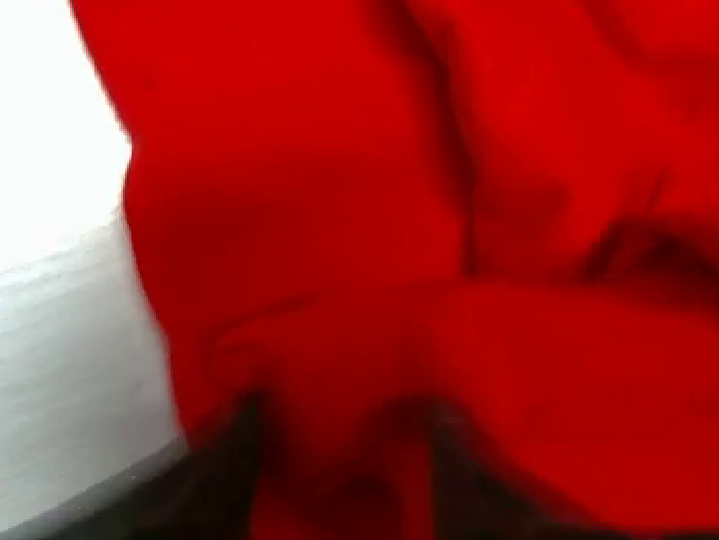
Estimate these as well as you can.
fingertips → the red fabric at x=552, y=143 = 7.3 centimetres
